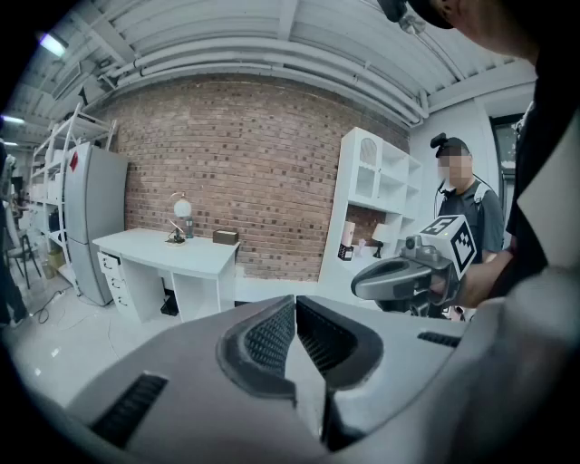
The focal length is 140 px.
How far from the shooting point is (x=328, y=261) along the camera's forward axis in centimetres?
125.8

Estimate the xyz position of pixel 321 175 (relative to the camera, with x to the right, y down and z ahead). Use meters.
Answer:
(0.289, -0.538, 1.274)

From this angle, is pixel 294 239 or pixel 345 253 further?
pixel 294 239

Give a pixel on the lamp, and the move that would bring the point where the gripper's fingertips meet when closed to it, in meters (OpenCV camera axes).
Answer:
[182, 213], offset (-0.801, -0.174, 0.727)

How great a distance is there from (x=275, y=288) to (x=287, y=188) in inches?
40.92

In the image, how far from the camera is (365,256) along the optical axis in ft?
4.094

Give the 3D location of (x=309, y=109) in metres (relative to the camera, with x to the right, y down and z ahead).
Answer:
(0.180, -1.232, 1.118)

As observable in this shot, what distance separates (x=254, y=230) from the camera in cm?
127.0

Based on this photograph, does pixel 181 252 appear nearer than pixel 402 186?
Yes

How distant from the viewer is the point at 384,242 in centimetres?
132.6

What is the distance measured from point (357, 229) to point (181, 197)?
1.776 metres

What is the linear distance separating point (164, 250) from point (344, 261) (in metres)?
1.388

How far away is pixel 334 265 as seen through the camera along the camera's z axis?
1132mm

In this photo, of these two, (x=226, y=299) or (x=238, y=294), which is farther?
(x=238, y=294)

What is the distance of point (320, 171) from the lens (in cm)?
126.5

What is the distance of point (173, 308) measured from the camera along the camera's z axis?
3.319 feet

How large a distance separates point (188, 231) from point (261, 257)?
0.777 metres

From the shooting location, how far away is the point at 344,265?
1.023m
